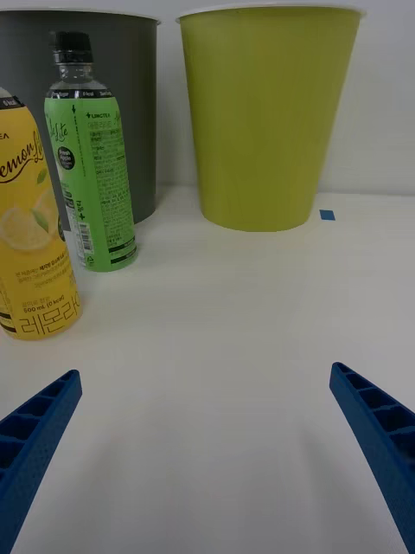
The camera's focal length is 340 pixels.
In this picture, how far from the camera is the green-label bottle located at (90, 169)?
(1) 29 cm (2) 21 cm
1
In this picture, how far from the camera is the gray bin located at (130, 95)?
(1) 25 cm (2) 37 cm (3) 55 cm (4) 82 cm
2
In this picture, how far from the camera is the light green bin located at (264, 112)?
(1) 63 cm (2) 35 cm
2
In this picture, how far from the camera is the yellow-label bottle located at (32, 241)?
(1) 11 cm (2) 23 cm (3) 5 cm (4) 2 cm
2
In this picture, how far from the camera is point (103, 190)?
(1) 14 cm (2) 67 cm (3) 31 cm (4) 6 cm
3
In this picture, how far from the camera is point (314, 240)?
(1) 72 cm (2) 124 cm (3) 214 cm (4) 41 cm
4
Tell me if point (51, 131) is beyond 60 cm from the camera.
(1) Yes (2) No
2
